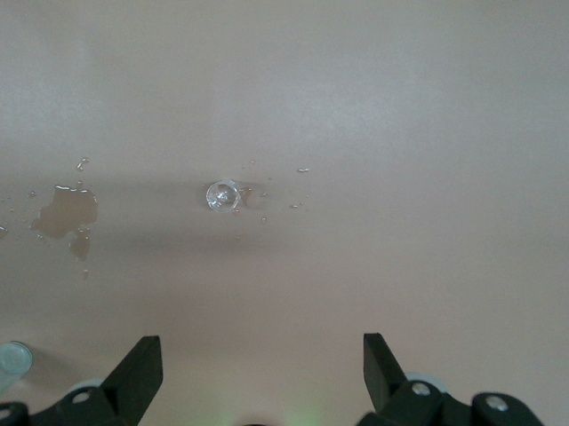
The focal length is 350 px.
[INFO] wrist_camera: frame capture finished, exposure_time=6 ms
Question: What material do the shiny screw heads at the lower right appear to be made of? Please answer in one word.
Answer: Metal

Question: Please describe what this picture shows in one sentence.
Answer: The picture shows a smooth, pale surface with spilled liquid and clear rounded objects on it, with two black gripper fingers at the bottom edge.

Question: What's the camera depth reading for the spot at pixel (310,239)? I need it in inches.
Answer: 25.1

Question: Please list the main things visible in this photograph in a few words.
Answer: Puddle, droplets, clear rounded objects, black gripper fingers

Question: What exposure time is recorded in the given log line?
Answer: 6 ms

